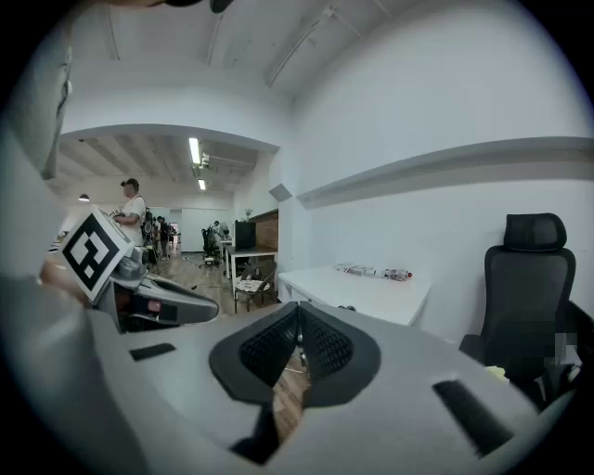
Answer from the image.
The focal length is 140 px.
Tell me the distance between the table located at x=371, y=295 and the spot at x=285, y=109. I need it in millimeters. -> 2439
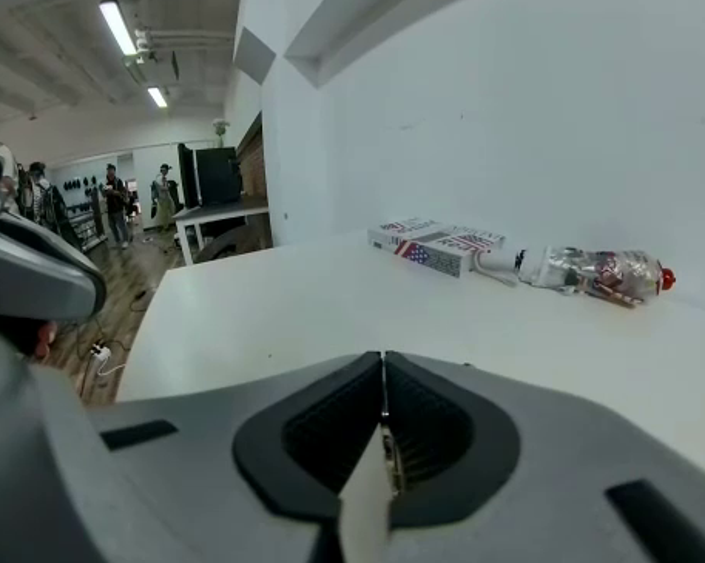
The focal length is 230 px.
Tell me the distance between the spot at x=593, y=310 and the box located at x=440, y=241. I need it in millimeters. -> 272
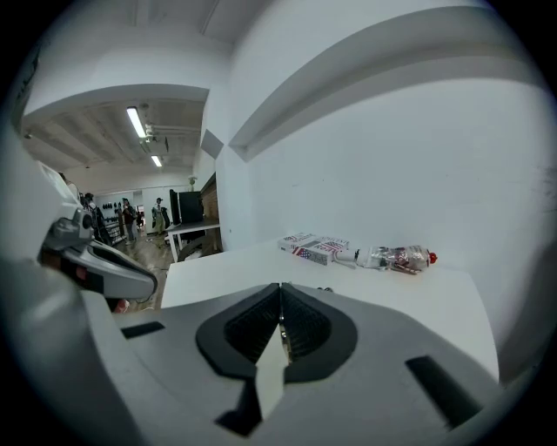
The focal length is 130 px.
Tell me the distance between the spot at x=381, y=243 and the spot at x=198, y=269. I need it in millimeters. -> 641
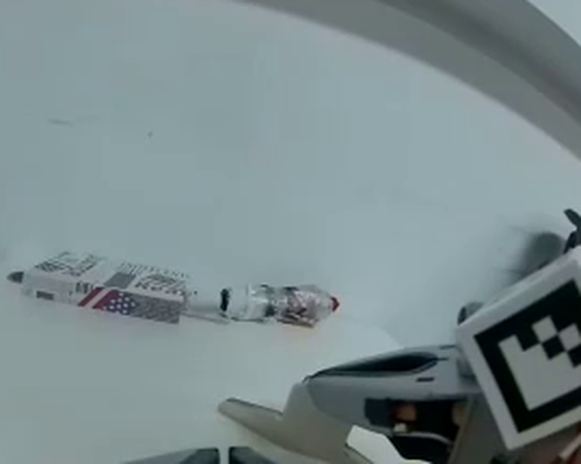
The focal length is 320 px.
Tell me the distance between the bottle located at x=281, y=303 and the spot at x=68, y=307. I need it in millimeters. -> 353
